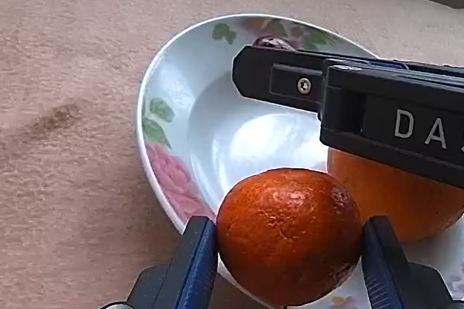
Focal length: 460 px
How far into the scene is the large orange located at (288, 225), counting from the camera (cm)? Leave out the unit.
10.7

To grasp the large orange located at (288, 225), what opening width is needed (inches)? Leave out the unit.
1.5

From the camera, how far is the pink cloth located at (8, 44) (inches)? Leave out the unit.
7.8

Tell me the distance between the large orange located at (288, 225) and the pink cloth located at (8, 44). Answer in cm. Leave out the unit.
17.8

